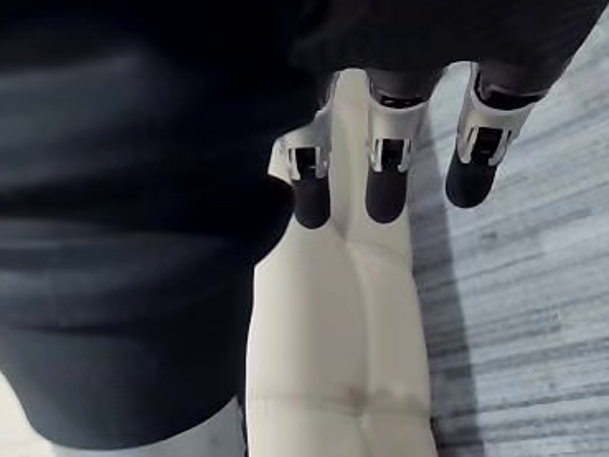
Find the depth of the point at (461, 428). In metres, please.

0.599 meters

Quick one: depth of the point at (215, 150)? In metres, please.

0.055 meters

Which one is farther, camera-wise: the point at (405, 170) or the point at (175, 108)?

the point at (405, 170)

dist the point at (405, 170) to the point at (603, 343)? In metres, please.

0.523 meters

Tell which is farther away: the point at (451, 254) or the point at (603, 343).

the point at (451, 254)

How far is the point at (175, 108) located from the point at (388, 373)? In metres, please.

0.588 meters

